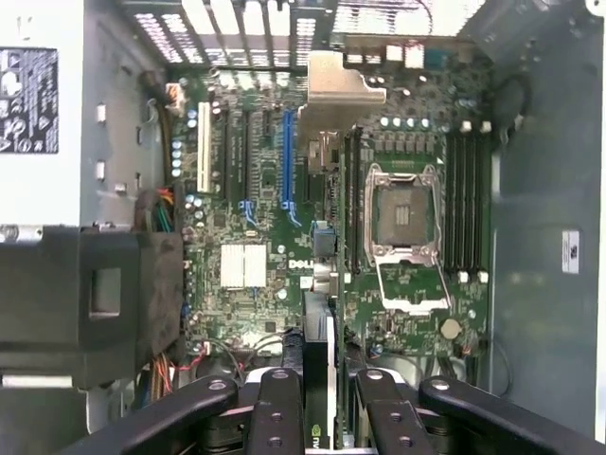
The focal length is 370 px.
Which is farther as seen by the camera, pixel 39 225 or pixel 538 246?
pixel 538 246

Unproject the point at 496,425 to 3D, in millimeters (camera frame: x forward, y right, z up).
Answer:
(82, 43, -43)

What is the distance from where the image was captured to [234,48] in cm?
33.1

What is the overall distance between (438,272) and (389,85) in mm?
194

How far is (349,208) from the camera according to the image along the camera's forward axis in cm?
37.2

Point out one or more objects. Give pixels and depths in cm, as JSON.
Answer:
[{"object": "gpu", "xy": [318, 359], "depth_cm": 13.1}, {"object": "silver heatsink", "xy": [244, 265], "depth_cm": 36.5}, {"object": "motherboard", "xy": [257, 313], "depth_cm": 37.2}]

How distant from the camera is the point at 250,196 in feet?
1.22

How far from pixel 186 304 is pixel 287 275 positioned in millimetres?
104

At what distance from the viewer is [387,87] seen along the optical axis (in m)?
0.37

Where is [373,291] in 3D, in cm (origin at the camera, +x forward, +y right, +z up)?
(37.4, 7.2, -6.0)

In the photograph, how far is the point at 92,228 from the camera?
0.23m

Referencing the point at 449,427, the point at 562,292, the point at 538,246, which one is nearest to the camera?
the point at 449,427

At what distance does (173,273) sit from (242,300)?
80 mm

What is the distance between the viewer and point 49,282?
0.22 m

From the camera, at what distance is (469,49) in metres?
0.35

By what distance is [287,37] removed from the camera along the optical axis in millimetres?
308

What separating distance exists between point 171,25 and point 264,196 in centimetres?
16.4

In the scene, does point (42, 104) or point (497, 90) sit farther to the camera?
point (497, 90)
